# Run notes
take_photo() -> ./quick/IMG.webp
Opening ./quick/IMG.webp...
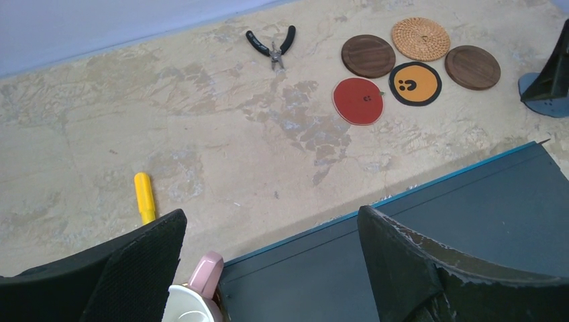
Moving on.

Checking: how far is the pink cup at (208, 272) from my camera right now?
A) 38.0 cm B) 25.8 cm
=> B) 25.8 cm
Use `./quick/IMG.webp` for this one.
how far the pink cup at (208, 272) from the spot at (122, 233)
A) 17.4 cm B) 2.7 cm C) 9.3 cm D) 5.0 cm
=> A) 17.4 cm
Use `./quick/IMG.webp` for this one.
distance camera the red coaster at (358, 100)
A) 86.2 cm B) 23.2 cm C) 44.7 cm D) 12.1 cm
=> C) 44.7 cm
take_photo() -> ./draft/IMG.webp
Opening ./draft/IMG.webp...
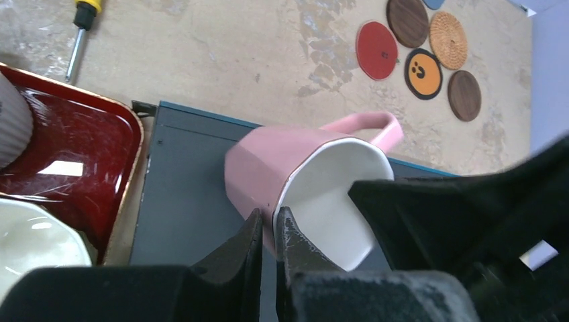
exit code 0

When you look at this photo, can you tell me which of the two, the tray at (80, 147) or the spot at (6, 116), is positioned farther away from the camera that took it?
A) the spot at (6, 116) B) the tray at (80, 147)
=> B) the tray at (80, 147)
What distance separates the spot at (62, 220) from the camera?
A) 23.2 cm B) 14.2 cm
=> A) 23.2 cm
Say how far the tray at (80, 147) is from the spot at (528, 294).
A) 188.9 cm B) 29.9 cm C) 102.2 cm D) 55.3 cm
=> B) 29.9 cm
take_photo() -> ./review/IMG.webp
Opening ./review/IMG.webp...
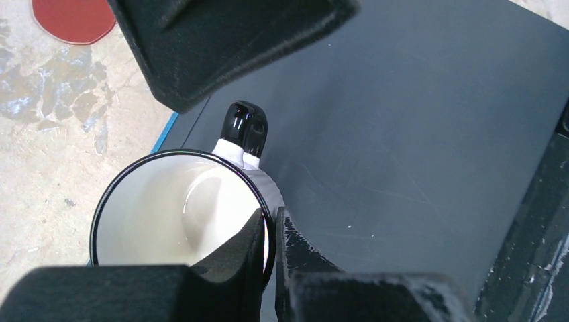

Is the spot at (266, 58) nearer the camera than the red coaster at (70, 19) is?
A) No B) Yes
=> B) Yes
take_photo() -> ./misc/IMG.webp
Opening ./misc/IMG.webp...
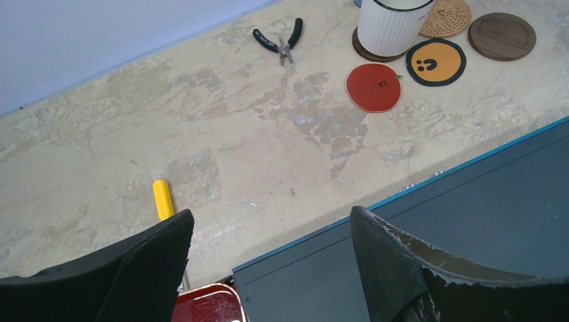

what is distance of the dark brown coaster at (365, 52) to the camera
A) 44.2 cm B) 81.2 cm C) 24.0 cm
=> A) 44.2 cm
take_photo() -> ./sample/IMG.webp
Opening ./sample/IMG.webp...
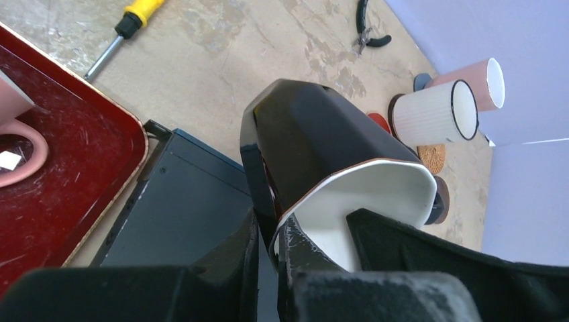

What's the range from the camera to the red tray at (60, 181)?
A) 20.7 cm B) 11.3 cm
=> A) 20.7 cm
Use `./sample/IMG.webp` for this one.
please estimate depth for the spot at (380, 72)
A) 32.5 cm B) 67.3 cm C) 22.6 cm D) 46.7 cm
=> D) 46.7 cm
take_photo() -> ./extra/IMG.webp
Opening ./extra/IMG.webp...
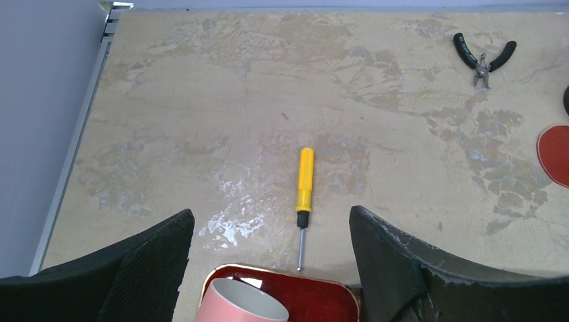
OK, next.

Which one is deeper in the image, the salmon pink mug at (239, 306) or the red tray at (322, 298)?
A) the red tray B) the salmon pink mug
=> A) the red tray
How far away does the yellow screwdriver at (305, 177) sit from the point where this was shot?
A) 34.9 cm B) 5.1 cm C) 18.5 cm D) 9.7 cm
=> A) 34.9 cm
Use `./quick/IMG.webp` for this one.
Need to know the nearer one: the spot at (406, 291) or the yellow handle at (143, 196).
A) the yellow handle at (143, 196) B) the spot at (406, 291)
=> B) the spot at (406, 291)
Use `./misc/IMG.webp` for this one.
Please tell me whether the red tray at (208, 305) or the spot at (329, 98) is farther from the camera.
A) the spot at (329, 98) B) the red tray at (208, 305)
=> A) the spot at (329, 98)
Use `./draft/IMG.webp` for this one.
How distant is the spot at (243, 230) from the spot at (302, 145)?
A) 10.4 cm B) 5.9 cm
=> B) 5.9 cm
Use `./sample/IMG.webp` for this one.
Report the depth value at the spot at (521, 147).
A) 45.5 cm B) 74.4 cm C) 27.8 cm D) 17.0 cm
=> B) 74.4 cm
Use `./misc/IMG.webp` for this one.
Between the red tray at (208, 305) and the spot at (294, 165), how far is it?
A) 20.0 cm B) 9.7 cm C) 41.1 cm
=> A) 20.0 cm
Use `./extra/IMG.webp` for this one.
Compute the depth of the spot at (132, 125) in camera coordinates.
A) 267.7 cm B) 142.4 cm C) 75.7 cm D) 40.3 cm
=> D) 40.3 cm
